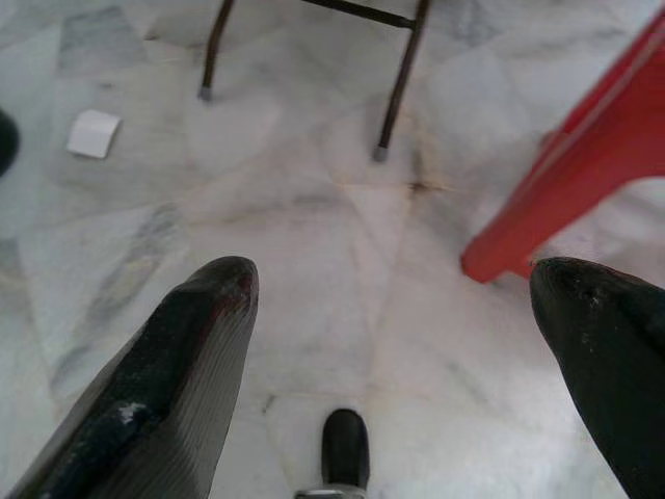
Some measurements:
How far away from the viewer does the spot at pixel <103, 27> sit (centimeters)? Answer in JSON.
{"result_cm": 100.3}
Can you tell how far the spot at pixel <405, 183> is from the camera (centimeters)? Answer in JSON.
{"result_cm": 79.5}
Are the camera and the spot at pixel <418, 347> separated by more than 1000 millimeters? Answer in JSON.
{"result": false}
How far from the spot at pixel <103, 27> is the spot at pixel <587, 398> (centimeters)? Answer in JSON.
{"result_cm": 123.5}
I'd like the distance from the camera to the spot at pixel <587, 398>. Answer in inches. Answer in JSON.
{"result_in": 3.2}
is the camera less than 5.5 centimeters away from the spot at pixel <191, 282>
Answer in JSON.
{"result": false}
